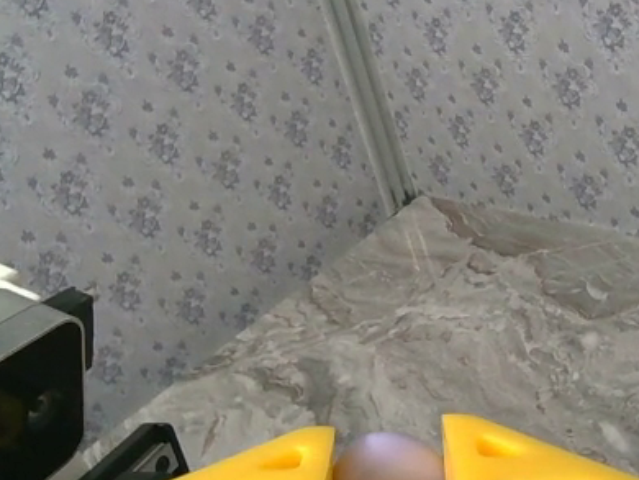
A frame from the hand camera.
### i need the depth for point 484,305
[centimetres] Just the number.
66.4

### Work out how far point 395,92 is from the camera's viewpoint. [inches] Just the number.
34.8

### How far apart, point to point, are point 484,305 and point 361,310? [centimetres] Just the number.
14.4

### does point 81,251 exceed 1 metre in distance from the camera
No.

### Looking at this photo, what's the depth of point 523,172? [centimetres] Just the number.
77.9

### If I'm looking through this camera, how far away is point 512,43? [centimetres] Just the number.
68.9

